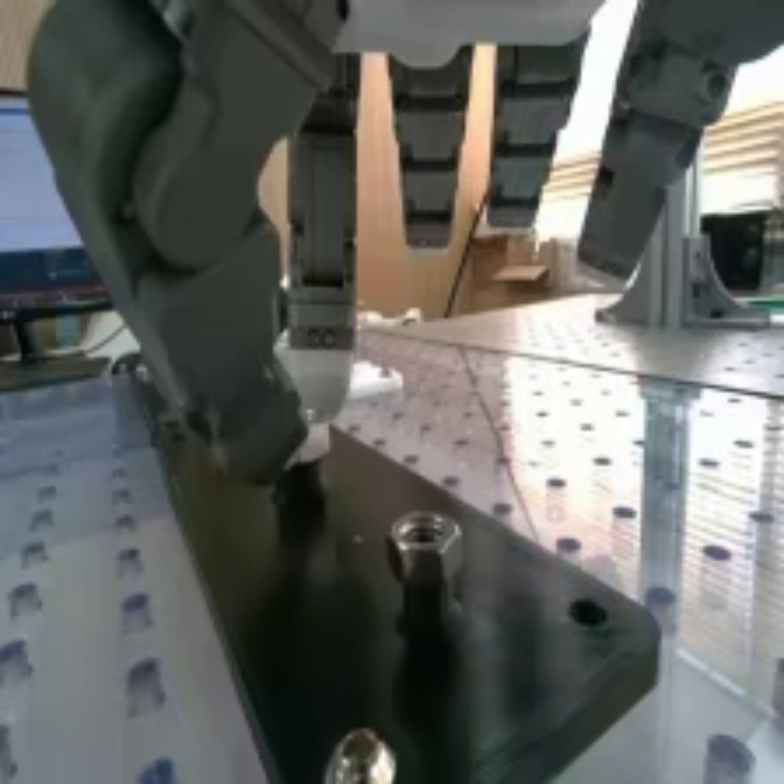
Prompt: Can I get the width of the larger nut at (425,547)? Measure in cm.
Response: Somewhere near 1.3 cm.

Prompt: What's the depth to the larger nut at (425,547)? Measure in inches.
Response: The camera is 3.3 in from the larger nut at (425,547).

